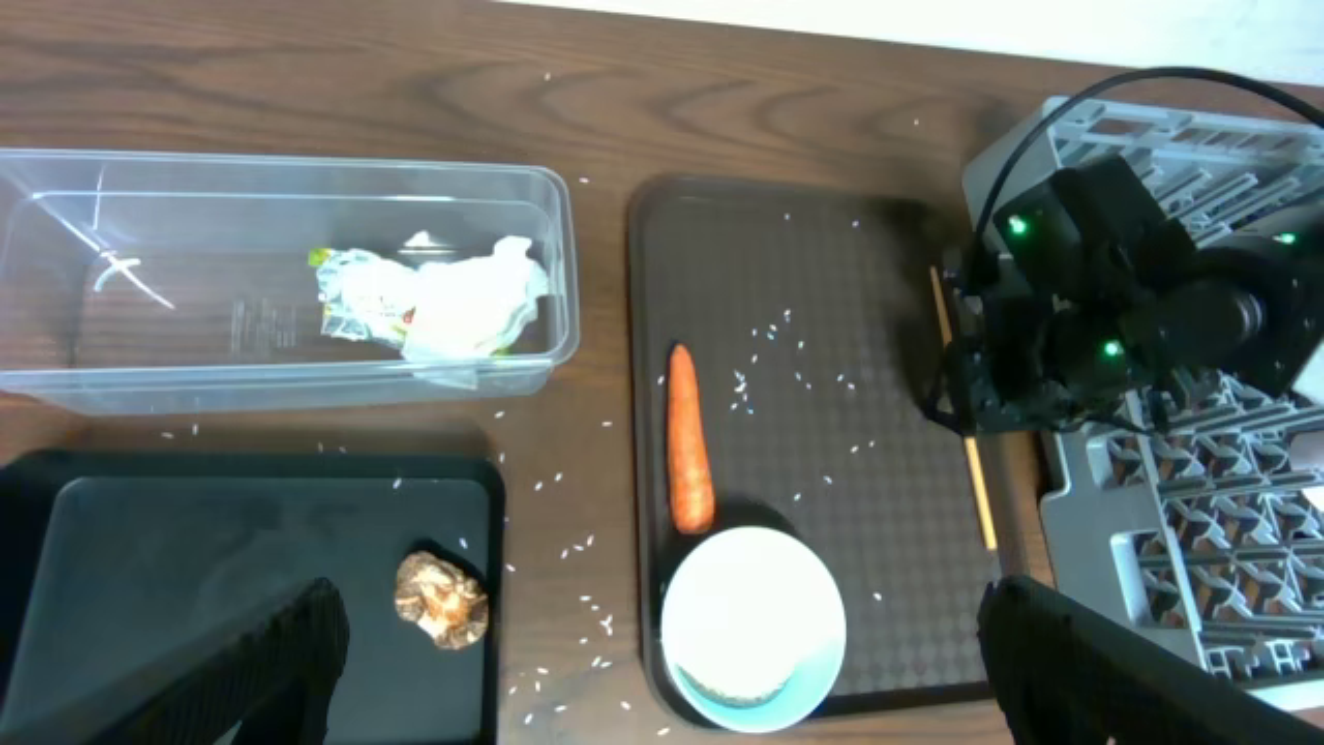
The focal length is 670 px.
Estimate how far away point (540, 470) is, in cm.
46.3
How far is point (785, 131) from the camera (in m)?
0.606
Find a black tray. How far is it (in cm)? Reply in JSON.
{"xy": [149, 539], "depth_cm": 39.7}
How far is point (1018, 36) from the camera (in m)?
0.682
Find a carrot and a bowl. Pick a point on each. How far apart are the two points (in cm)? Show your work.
Carrot: pixel (687, 452), depth: about 46.4 cm
Bowl: pixel (751, 603), depth: about 44.5 cm
Offset across the image: about 10.7 cm
Depth offset = 46.4 - 44.5 = 1.9 cm
Distance = sqrt(offset across the image^2 + depth offset^2) = sqrt(10.7^2 + 1.9^2) = 10.9 cm
